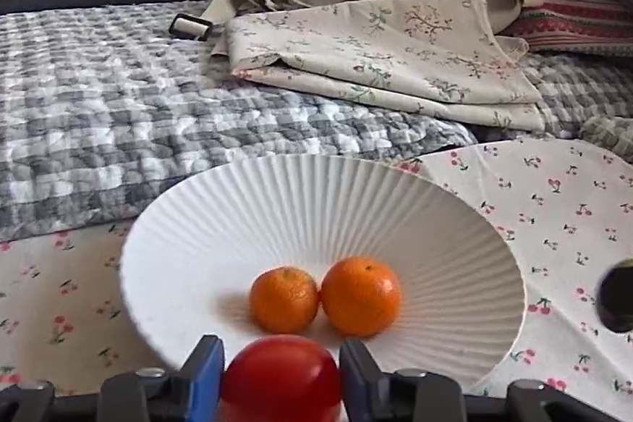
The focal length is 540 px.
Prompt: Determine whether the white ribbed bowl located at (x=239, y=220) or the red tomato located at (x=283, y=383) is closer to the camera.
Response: the red tomato

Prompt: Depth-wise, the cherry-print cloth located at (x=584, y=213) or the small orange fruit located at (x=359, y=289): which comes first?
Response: the small orange fruit

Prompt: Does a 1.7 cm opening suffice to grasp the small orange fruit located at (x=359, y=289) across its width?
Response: nope

